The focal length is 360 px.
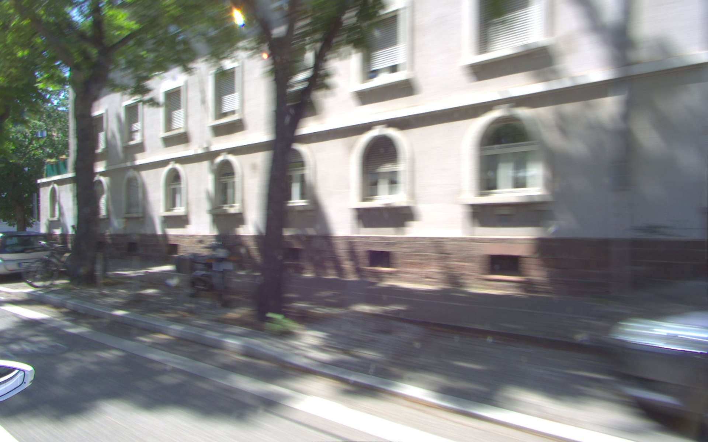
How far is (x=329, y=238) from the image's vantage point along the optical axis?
10110 millimetres

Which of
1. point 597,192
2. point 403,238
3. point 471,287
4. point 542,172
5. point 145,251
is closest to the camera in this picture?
point 597,192

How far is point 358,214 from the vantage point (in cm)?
967

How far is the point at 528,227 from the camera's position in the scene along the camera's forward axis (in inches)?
295

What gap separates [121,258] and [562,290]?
653 inches

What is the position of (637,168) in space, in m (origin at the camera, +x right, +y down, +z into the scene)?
(5.11, -1.02, 6.53)

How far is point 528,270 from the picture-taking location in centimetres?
740

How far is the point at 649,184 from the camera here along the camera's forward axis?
646 cm

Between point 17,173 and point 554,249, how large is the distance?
3732 centimetres

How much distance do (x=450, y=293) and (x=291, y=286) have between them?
3.67 m

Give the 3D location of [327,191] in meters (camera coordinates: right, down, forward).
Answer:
(-0.75, -0.97, 10.19)

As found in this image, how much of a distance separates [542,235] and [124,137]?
17052 mm

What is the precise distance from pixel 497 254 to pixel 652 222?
2.67 metres

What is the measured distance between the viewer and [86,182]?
8913mm

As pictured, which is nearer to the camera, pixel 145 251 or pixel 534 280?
pixel 534 280

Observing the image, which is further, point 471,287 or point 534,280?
point 471,287

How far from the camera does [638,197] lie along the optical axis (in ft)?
21.4

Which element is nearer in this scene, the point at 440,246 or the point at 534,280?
the point at 534,280

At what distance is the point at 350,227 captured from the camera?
32.1 ft

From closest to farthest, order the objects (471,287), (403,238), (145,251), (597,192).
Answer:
(597,192), (471,287), (403,238), (145,251)

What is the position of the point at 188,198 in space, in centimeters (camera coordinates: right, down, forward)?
(-628, -105, 1366)

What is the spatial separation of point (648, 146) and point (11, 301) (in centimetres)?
1276

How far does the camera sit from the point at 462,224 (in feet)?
26.9
